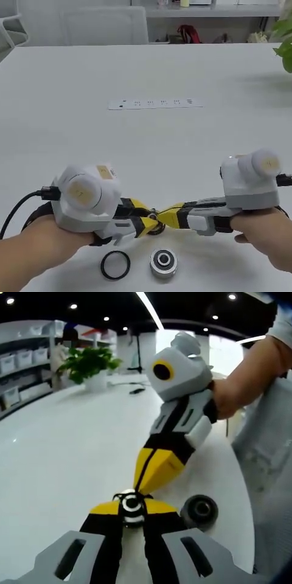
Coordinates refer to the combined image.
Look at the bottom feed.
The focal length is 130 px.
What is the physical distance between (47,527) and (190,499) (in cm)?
16.9

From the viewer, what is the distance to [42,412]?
446mm

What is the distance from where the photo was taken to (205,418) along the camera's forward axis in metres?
0.119

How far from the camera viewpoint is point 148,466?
0.122 meters

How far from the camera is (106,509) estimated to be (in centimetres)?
8.5

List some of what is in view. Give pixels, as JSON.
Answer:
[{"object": "rubber ring", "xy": [130, 502]}]

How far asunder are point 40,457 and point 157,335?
5.330 metres

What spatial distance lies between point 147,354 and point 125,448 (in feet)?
16.326

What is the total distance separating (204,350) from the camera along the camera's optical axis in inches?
145.38

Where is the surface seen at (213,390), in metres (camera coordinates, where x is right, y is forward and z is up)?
(0.098, 0.156, 0.067)

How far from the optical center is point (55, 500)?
124 mm

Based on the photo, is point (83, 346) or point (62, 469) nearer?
point (62, 469)

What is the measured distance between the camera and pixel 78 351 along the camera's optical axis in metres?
0.558

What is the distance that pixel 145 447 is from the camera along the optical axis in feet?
0.494

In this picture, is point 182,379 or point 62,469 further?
point 62,469

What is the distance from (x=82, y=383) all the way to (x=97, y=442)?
582 mm

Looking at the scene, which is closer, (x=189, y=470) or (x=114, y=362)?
(x=189, y=470)

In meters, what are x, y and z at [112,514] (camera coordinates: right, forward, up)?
(-0.023, 0.080, -0.056)
